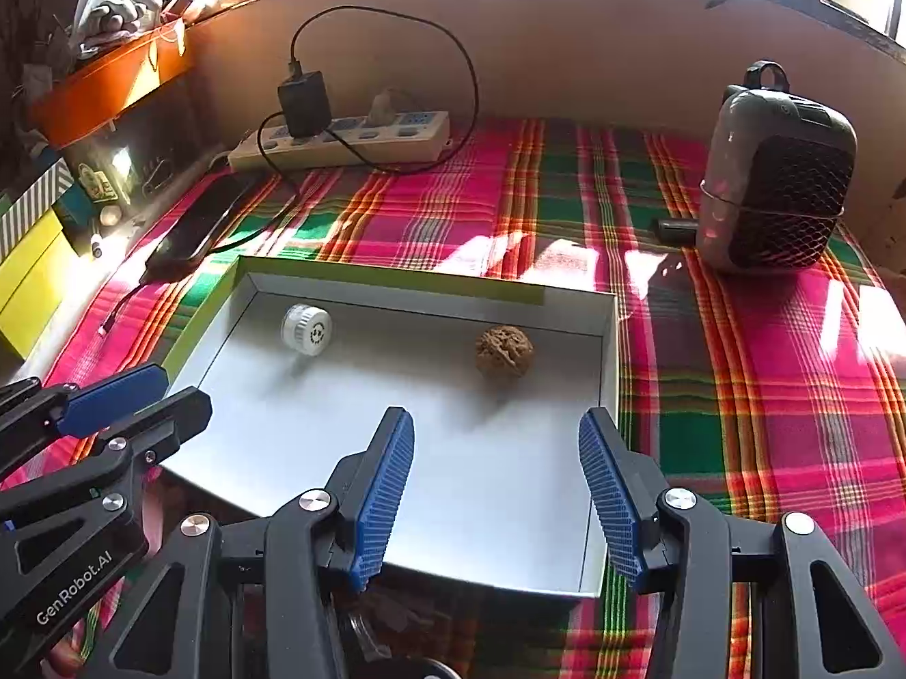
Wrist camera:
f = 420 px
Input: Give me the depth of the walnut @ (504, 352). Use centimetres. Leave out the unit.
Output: 20
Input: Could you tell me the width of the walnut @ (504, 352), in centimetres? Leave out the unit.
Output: 3
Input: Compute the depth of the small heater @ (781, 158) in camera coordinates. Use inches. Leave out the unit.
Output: 8
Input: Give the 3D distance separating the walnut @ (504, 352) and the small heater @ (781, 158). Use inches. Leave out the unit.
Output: 8
